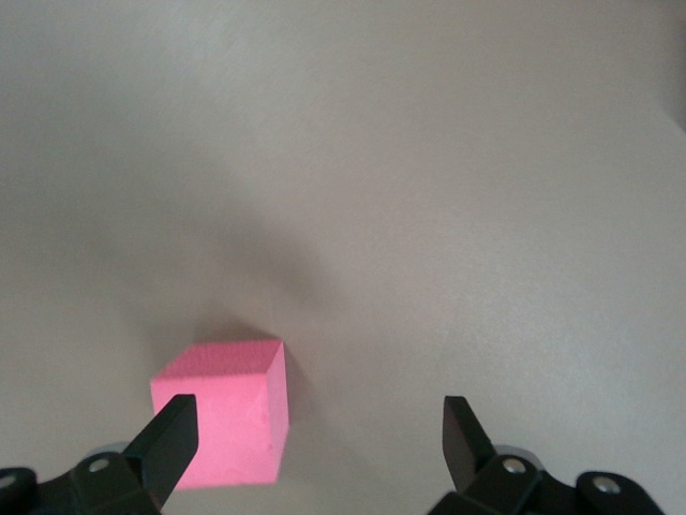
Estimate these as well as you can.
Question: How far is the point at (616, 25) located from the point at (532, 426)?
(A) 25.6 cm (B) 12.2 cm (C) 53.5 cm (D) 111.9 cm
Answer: (A)

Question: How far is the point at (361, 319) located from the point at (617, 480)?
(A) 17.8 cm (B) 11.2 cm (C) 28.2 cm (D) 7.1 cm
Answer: (A)

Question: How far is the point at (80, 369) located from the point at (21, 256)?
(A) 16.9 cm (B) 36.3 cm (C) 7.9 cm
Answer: (C)

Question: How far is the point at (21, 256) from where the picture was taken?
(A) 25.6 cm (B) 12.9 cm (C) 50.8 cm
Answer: (A)

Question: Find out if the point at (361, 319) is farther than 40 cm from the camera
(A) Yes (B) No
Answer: (B)

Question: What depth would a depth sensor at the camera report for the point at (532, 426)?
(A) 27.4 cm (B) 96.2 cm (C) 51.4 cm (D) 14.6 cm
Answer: (A)

